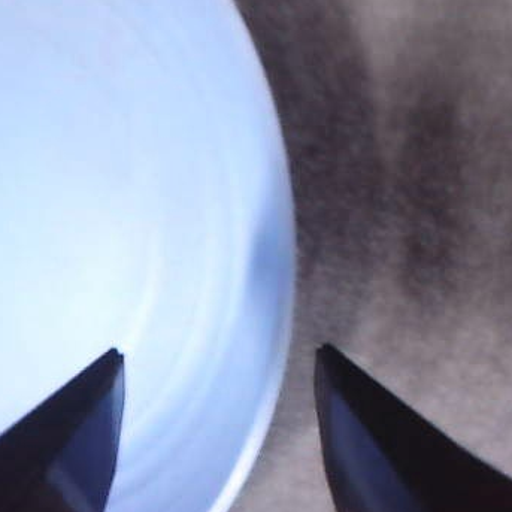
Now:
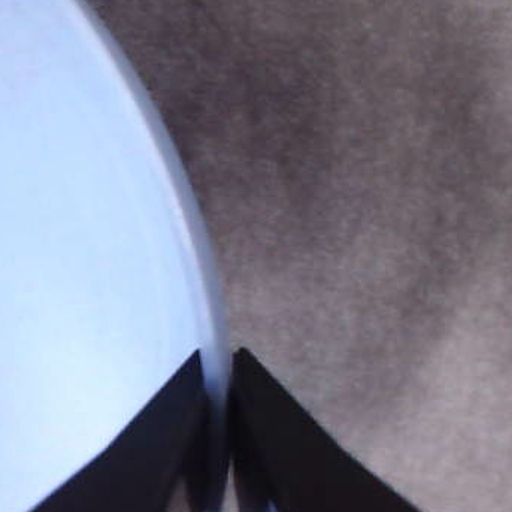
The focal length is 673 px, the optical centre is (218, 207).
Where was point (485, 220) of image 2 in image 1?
[476, 251]
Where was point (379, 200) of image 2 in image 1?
[343, 224]
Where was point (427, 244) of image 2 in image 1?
[403, 279]
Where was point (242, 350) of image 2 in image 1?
on the gripper
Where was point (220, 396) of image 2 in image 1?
on the gripper
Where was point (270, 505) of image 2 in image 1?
on the gripper
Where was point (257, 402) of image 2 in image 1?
on the gripper
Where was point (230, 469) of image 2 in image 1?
on the gripper
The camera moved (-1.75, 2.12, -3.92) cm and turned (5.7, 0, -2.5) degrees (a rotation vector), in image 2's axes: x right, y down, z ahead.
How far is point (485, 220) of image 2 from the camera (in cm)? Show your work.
Same point in image 1: (476, 251)
Lens distortion: small
Without the rotation = (476, 251) rotated by (-5.7, 0, 2.5) degrees = (476, 330)
Shift in y = 330 - 220 = 110 px
Pixels from centre = 330 - 207 = 123 px
Depth = (focal length * move down - pixels from centre * move ahead) / shift = (673 * 2.12 - 123 * (-3.92)) / 110 = (1426.76 - (-482.16)) / 110 = 1908.92 / 110 = 17.4 cm
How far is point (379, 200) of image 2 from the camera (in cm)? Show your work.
Same point in image 1: (343, 224)
Lens distortion: small
Without the rotation = (343, 224) rotated by (-5.7, 0, 2.5) degrees = (342, 297)
Shift in y = 297 - 200 = 97 px
Pixels from centre = 297 - 207 = 90 px
Depth = (focal length * move down - pixels from centre * move ahead) / shift = (673 * 2.12 - 90 * (-3.92)) / 97 = (1426.76 - (-352.8)) / 97 = 1779.56 / 97 = 18.3 cm
